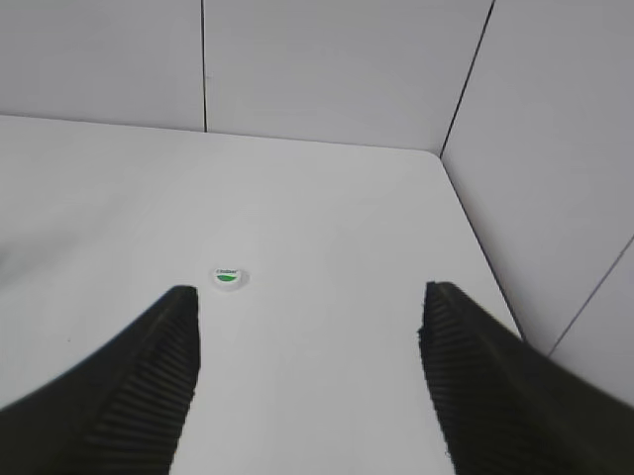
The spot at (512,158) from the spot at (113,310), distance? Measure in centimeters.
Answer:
50.0 cm
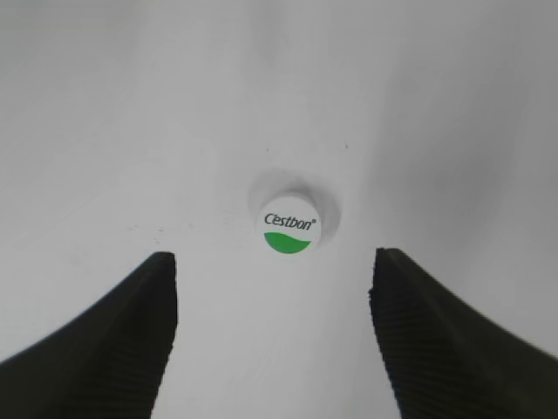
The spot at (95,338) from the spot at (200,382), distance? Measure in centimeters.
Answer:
14.6 cm
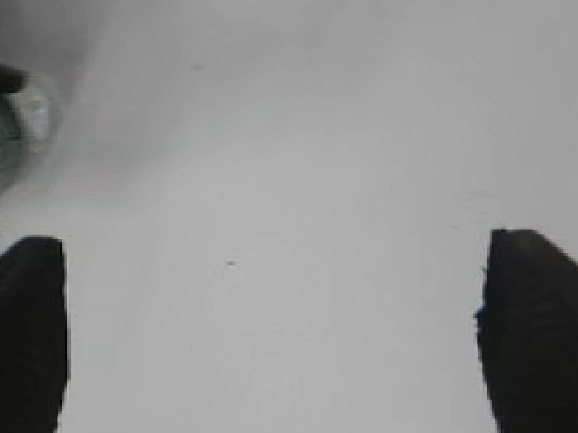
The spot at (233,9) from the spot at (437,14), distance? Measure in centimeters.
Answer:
7.8 cm
